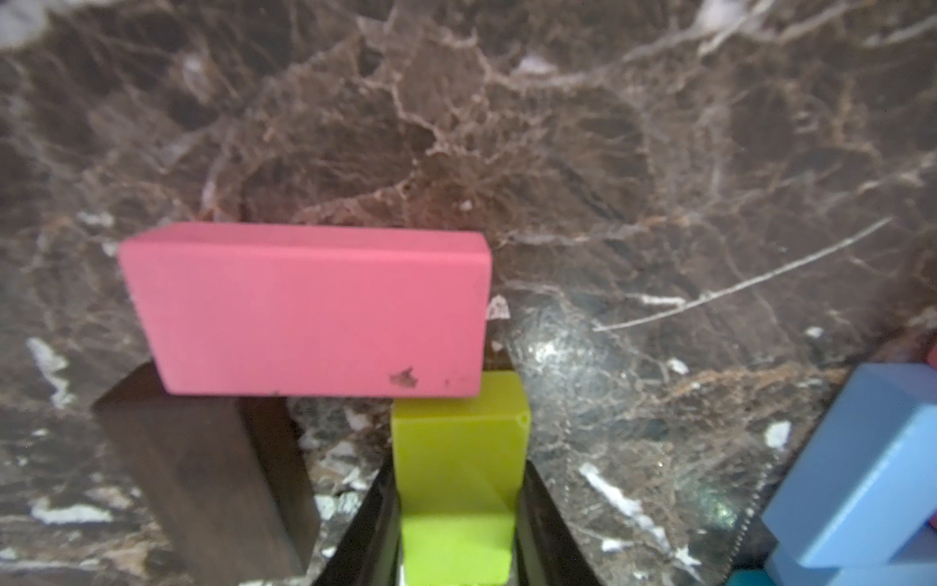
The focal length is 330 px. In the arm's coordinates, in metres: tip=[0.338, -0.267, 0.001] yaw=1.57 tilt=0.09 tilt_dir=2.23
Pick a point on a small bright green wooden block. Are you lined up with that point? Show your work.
Small bright green wooden block: pixel (460, 440)
Going straight down, the gripper lands at: (458, 477)
Offset right in the image ≈ -0.001 m
Offset up in the image ≈ 0.032 m
Image right, in the arm's axes = (cos(yaw), sin(yaw)) = (cos(1.57), sin(1.57)) = (0.001, 1.000)
Image up, in the arm's axes = (-sin(yaw), cos(yaw)) = (-1.000, 0.001)
Move = offset right × image right + offset up × image up = -0.001 × (0.001, 1.000) + 0.032 × (-1.000, 0.001) = (-0.032, -0.001) m
New position = tip + move = (0.338, -0.267) + (-0.032, -0.001) = (0.306, -0.268) m
Length of the move = √((-0.032)² + (-0.001)²) = 0.032 m
Lined up (within 0.02 m)? 0.032 ≥ 0.02, so no
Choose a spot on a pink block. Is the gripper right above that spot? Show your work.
Pink block: pixel (274, 310)
Going straight down, the gripper lands at: (458, 477)
Offset right in the image ≈ -0.030 m
Offset up in the image ≈ 0.062 m
Image right, in the arm's axes = (cos(yaw), sin(yaw)) = (cos(1.57), sin(1.57)) = (0.001, 1.000)
Image up, in the arm's axes = (-sin(yaw), cos(yaw)) = (-1.000, 0.001)
Move = offset right × image right + offset up × image up = -0.030 × (0.001, 1.000) + 0.062 × (-1.000, 0.001) = (-0.062, -0.030) m
New position = tip + move = (0.338, -0.267) + (-0.062, -0.030) = (0.276, -0.297) m
Length of the move = √((-0.062)² + (-0.030)²) = 0.069 m
Lined up (within 0.02 m)? 0.069 ≥ 0.02, so no
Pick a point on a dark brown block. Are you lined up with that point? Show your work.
Dark brown block: pixel (210, 452)
Going straight down, the gripper lands at: (458, 477)
Offset right in the image ≈ -0.049 m
Offset up in the image ≈ 0.033 m
Image right, in the arm's axes = (cos(yaw), sin(yaw)) = (cos(1.57), sin(1.57)) = (0.001, 1.000)
Image up, in the arm's axes = (-sin(yaw), cos(yaw)) = (-1.000, 0.001)
Move = offset right × image right + offset up × image up = -0.049 × (0.001, 1.000) + 0.033 × (-1.000, 0.001) = (-0.033, -0.049) m
New position = tip + move = (0.338, -0.267) + (-0.033, -0.049) = (0.305, -0.316) m
Length of the move = √((-0.033)² + (-0.049)²) = 0.059 m
Lined up (within 0.02 m)? 0.059 ≥ 0.02, so no
